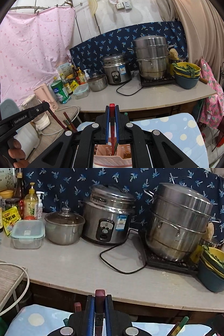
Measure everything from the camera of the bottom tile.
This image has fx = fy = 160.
the small lidded pot near (64, 226) span across ... 17.3 cm
further back: the steel steamer pot near (178, 225) or the rice cooker near (108, 222) ... the rice cooker
camera-to-small lidded pot near (64, 226) distance ... 67.5 cm
